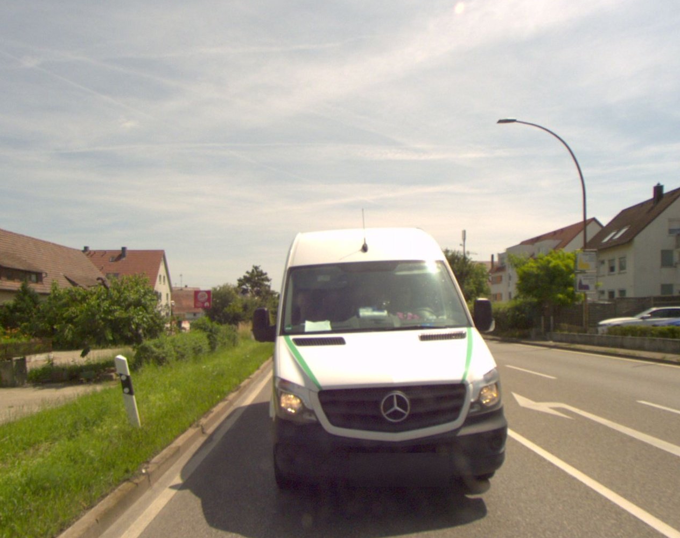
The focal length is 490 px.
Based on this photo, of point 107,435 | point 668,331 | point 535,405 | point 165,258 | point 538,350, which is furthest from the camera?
point 165,258

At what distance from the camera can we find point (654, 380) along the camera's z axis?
10.9 m

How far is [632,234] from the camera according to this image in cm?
4303

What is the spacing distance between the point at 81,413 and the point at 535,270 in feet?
73.0

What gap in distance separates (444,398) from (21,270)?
44.4m

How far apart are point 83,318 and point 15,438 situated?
9004 mm

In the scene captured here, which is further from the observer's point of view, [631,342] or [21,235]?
[21,235]

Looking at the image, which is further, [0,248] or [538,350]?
[0,248]

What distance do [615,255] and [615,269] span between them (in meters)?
1.82

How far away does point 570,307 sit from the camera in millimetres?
25207

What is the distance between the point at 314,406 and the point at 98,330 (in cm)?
1436

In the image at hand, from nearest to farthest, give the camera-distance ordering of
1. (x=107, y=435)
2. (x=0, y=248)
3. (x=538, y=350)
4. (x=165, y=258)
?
(x=107, y=435), (x=538, y=350), (x=0, y=248), (x=165, y=258)

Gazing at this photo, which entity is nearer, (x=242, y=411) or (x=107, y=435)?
(x=107, y=435)

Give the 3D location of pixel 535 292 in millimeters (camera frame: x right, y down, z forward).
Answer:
(9679, 1273, 24852)

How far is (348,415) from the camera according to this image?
3539 millimetres

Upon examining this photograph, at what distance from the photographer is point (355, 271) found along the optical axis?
16.7ft

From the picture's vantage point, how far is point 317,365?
402 centimetres

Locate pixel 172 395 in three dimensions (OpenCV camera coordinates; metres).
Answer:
(-3.27, 2.46, 9.14)

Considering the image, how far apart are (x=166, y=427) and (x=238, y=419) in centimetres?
160

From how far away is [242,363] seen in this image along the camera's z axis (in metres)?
14.2

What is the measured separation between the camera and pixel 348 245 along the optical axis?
18.4ft

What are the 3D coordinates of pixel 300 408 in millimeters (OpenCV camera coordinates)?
(-314, 1080, 3657)

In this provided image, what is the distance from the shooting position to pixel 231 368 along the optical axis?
42.6ft
